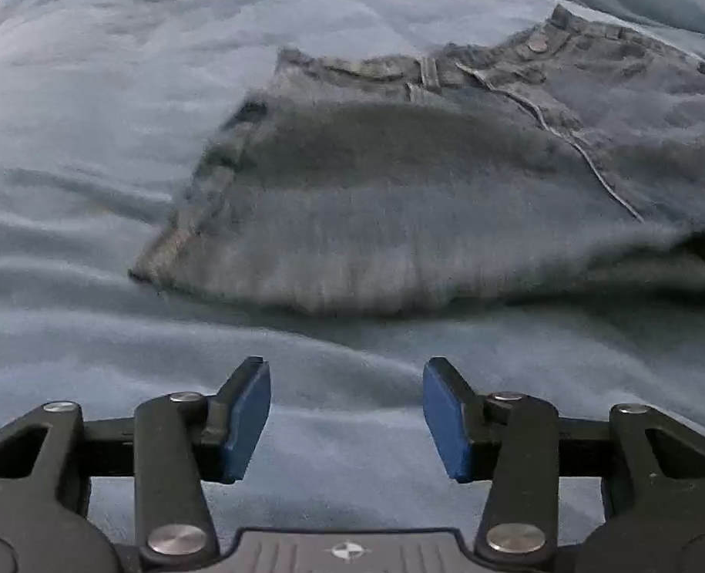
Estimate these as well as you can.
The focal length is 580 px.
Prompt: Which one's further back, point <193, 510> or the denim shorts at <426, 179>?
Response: Looks like the denim shorts at <426, 179>.

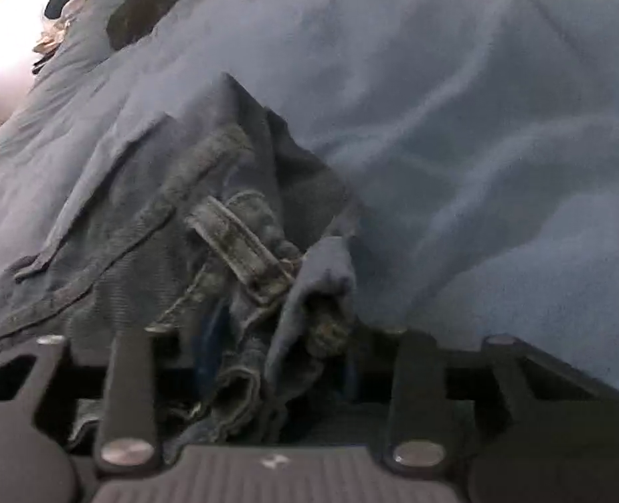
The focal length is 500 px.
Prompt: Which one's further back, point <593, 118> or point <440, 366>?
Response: Looks like point <593, 118>.

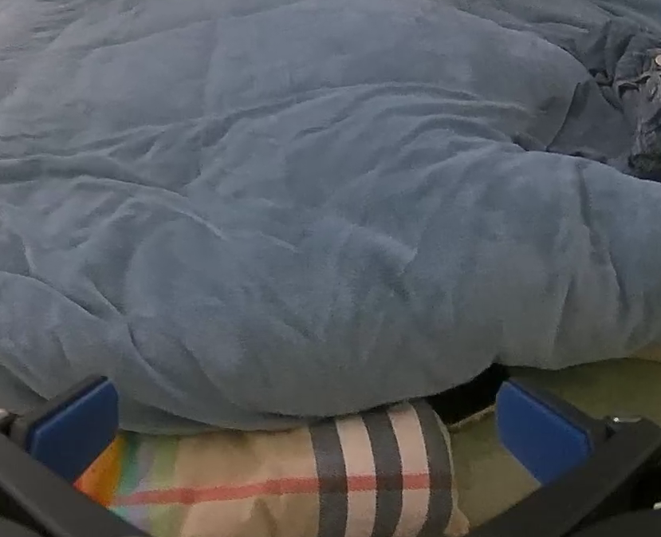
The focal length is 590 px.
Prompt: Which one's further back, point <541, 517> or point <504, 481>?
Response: Looks like point <504, 481>.

